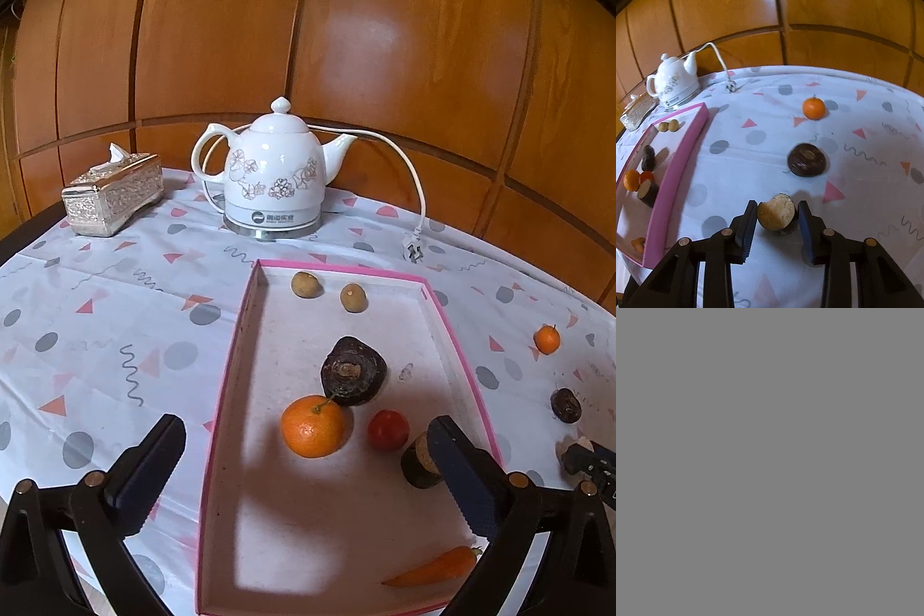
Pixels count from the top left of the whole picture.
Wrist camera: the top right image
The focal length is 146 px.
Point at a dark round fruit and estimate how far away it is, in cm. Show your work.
Location: (807, 160)
Edge pixels: (787, 160), (826, 160)
Apparent size = 826 - 787 = 39 px
Physical size ≈ 4.4 cm
Distance from the camera = focal length * physical size / apparent size = 146 * 4.4 / 39 = 16.5 cm
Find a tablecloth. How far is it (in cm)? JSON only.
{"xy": [875, 189], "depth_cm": 14.5}
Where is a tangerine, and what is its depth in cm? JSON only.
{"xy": [813, 108], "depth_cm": 21.3}
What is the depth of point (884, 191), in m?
0.142
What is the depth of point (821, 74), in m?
0.341
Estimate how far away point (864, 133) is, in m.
0.205
